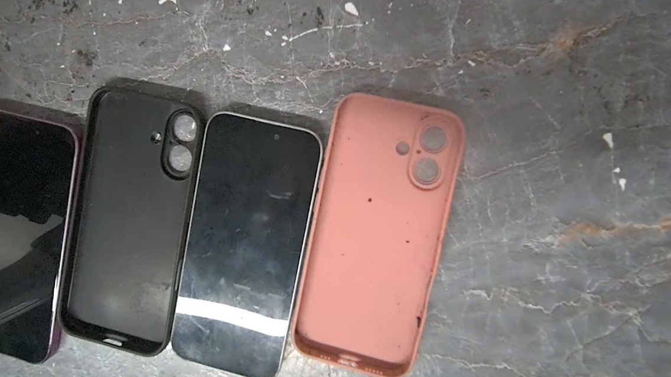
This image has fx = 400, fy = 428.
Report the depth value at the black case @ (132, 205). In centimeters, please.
That's 25.1 cm.

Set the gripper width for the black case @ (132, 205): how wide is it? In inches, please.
Best guess: 3.0 in.

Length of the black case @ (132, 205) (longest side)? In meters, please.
I'd say 0.153 m.

